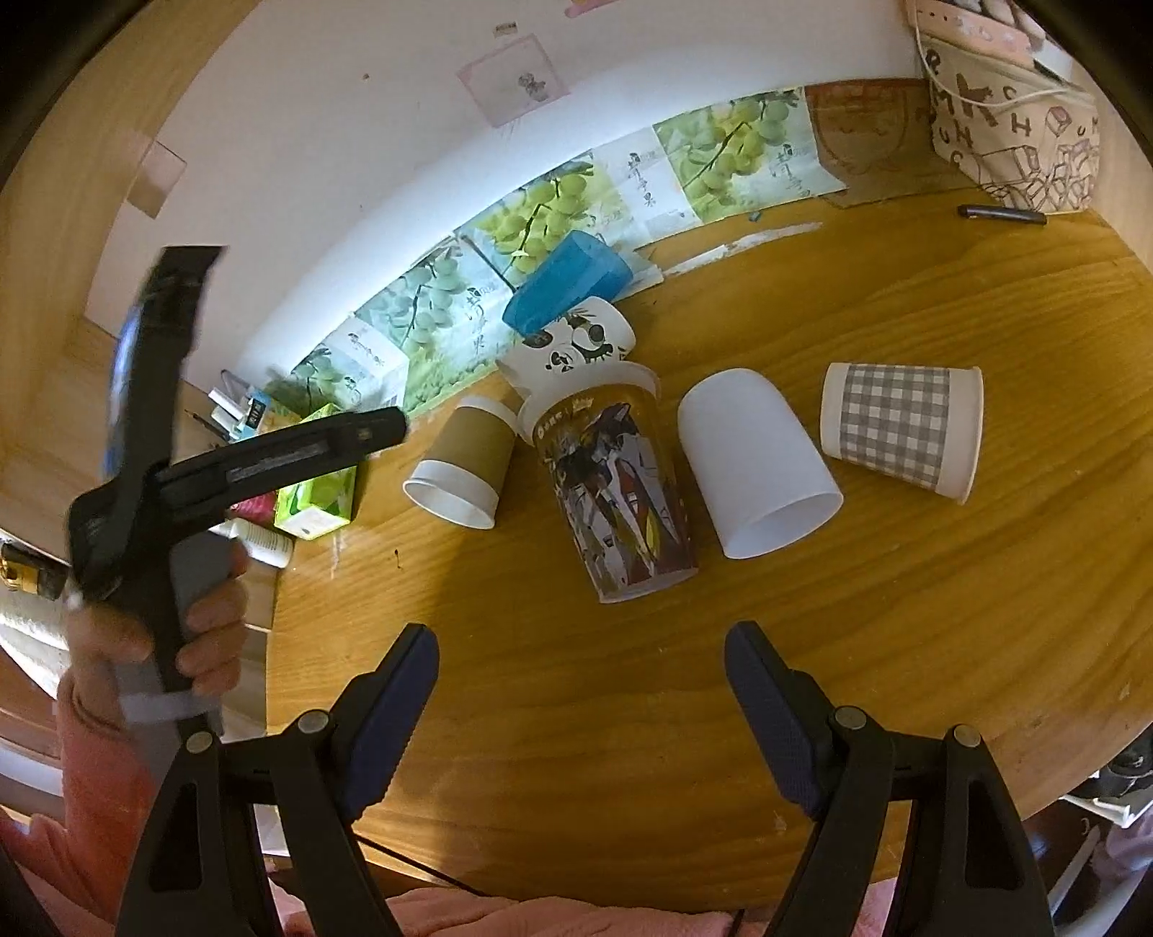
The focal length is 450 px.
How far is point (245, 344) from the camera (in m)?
0.397
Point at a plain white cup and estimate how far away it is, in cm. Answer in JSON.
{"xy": [766, 483], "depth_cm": 18.8}
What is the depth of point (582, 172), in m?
0.317
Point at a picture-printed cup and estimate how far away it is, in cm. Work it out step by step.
Pixel: (590, 427)
Opposite edges: (555, 494), (671, 468)
Size in the image = sqrt((671 - 555)**2 + (494 - 468)**2) = 119 px
Real size ~ 6.1 cm
Distance = focal length * real size / size in the image = 450 * 6.1 / 119 = 23.1 cm
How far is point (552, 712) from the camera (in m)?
0.254
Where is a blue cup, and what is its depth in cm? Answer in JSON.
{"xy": [582, 268], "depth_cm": 30.7}
